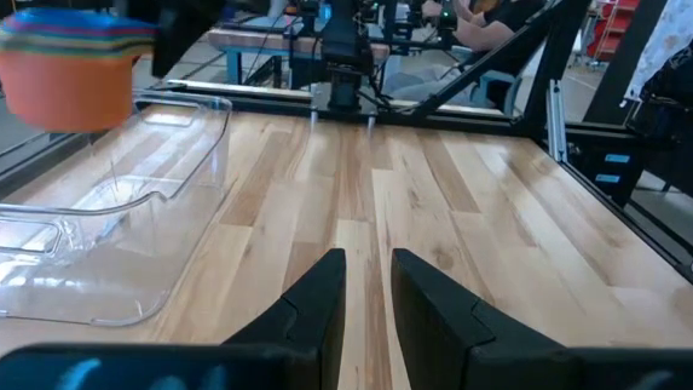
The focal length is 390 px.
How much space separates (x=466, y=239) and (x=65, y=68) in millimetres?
387

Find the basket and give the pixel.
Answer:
(92, 240)

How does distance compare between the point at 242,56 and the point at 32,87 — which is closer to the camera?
the point at 32,87

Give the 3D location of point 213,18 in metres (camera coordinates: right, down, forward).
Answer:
(-0.112, -0.148, 0.328)

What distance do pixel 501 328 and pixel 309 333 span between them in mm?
31

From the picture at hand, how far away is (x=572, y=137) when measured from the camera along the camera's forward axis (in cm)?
75.0

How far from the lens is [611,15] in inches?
189.73

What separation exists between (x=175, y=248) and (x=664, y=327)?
44.2cm

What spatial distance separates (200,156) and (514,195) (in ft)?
1.44

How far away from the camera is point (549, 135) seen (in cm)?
70.0

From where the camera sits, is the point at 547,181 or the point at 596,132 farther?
the point at 596,132

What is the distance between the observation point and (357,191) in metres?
0.51

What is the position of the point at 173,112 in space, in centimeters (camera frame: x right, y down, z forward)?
(-31.3, -15.0, 69.9)

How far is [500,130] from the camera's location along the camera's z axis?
0.76 metres

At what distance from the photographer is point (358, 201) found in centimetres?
48.3

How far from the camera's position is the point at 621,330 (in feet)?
1.09

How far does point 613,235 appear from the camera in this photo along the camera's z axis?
470 mm

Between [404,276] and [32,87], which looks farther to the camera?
[32,87]
